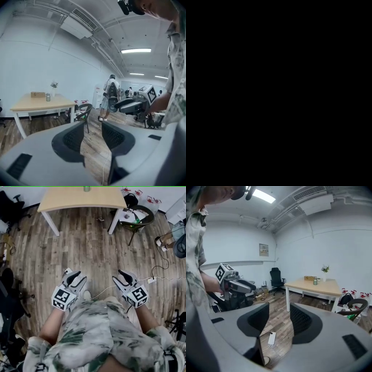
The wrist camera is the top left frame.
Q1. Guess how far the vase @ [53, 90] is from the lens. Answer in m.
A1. 1.14 m

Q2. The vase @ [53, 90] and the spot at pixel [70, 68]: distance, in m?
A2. 1.08 m

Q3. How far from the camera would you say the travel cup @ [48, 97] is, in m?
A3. 0.81 m

